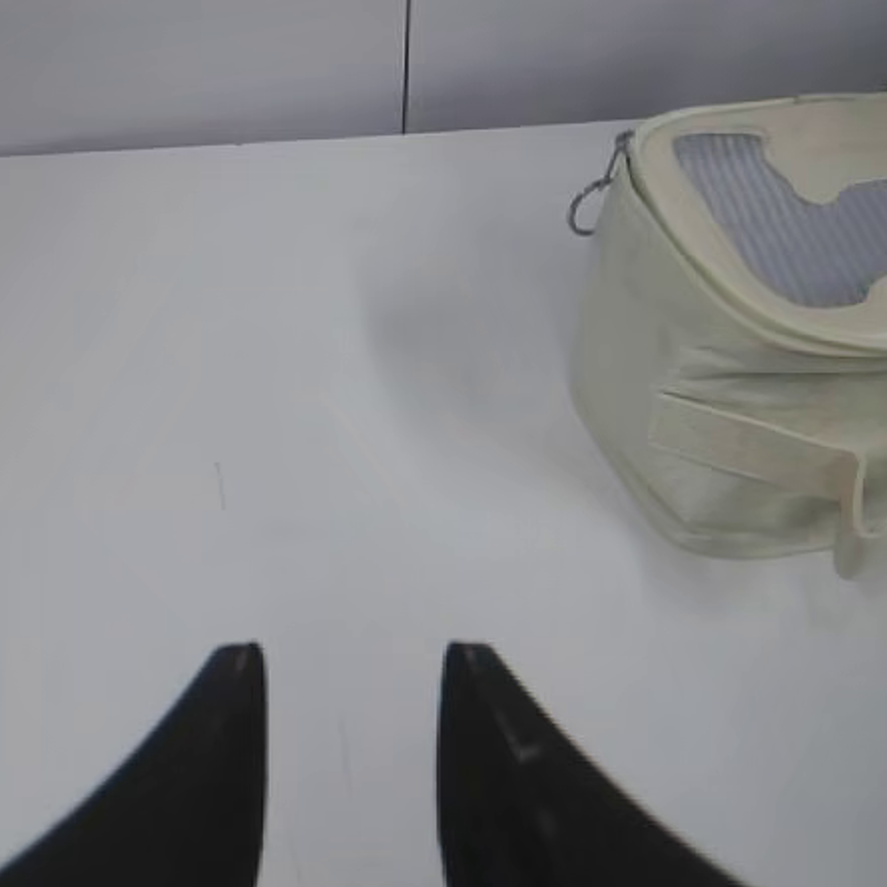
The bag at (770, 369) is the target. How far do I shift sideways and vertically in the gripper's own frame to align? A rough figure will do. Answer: Right 6 in; down 1 in.
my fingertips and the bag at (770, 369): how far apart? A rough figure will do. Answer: 12 in.
